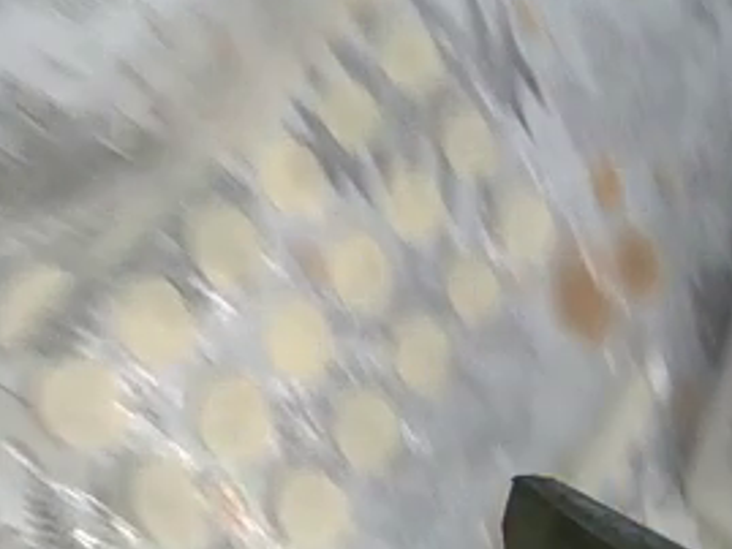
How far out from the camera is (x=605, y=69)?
1.848 feet

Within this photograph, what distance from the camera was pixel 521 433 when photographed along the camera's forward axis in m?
0.48

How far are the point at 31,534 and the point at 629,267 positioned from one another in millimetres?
316

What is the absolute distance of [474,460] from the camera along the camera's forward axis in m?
0.46

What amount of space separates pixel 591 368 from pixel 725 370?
0.09m

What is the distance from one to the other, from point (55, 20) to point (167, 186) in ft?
0.21

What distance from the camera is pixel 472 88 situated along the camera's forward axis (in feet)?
1.63

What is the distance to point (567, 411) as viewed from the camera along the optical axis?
19.68 inches

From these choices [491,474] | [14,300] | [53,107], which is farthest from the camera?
[491,474]

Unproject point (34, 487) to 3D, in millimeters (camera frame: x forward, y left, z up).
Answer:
(329, 97, -62)

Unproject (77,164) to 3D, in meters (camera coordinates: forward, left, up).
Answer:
(0.361, 0.091, 0.035)

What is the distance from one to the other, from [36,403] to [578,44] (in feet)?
1.05

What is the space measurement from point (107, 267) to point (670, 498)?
29.4cm

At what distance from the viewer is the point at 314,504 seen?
400 millimetres

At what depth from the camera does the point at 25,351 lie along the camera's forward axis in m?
0.34

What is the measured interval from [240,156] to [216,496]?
118mm

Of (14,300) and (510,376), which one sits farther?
(510,376)

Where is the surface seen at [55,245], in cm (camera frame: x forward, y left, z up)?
(35.0, 9.5, 0.9)

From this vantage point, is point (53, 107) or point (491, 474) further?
point (491, 474)

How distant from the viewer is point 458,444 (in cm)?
45.2

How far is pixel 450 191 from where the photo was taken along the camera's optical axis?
47.6 cm

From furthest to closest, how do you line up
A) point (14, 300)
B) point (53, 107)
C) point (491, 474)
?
1. point (491, 474)
2. point (53, 107)
3. point (14, 300)
